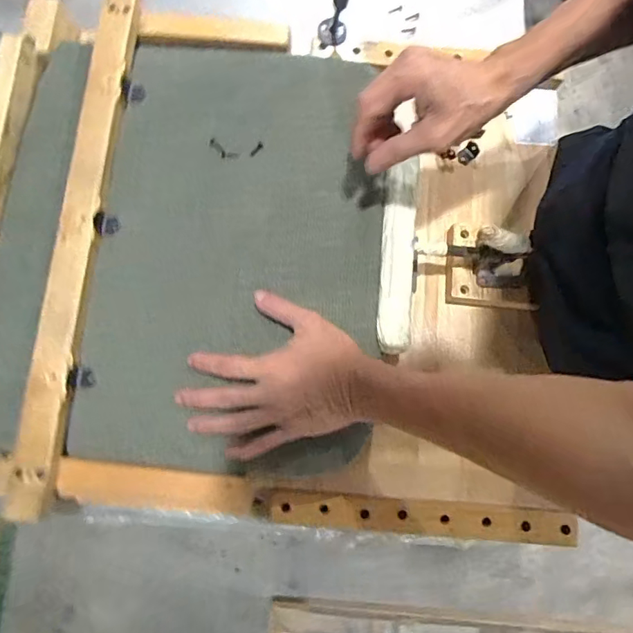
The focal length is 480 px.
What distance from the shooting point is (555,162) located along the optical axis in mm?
563

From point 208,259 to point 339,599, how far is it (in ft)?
3.321

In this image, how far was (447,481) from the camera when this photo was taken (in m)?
0.494

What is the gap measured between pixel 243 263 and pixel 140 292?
10.1 centimetres

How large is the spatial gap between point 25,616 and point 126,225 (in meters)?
1.169

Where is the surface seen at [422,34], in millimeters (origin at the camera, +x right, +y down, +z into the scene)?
(133, -354, 607)

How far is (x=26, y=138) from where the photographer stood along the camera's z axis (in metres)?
0.511

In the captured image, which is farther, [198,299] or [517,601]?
[517,601]

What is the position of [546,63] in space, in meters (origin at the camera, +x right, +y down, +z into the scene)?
(0.173, -0.190, 0.363)

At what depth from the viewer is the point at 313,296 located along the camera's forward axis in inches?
18.19

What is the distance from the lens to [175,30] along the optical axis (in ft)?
1.723

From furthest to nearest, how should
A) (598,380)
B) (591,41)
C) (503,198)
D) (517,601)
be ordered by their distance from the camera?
1. (517,601)
2. (503,198)
3. (591,41)
4. (598,380)

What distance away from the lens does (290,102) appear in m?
0.509

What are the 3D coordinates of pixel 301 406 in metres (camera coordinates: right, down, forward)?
(-0.013, 0.078, 0.422)

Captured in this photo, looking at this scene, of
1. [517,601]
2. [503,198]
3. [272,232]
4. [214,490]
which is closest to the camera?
[214,490]

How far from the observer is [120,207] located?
0.471m

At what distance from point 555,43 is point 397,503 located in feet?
1.369

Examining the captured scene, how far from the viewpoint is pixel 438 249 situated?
1.604ft

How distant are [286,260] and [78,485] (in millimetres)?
278

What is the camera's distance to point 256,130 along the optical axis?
0.495m

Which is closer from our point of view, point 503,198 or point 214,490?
point 214,490

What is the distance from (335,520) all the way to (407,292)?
0.231 meters

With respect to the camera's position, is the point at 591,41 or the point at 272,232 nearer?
the point at 591,41
